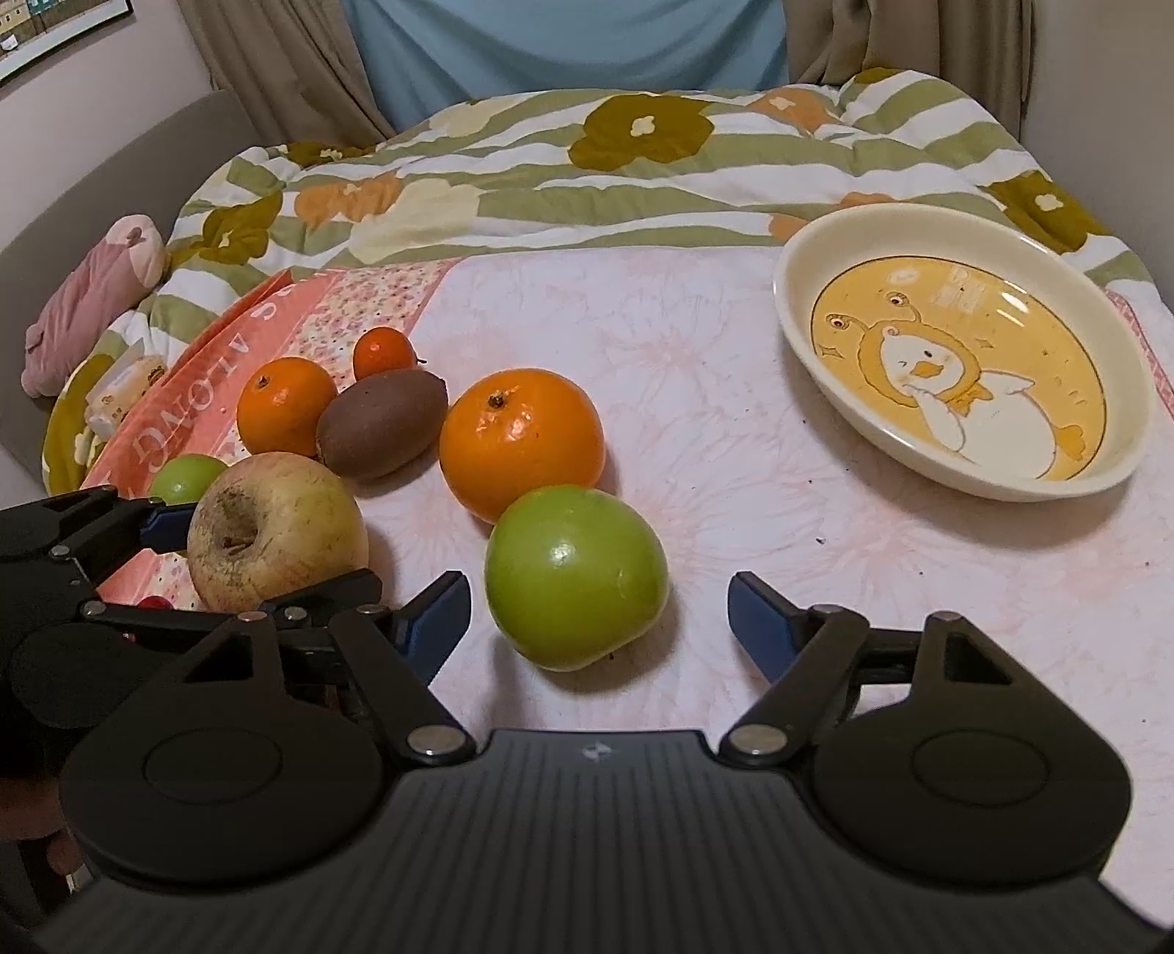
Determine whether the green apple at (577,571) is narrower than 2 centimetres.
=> nope
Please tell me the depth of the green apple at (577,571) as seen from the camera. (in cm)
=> around 14.0 centimetres
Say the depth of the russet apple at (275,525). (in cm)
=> around 16.1 centimetres
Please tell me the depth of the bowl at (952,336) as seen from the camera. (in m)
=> around 0.224 metres
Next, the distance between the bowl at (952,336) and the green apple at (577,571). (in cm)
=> around 21.8 centimetres
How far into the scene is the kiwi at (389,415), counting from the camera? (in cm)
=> around 22.2 centimetres
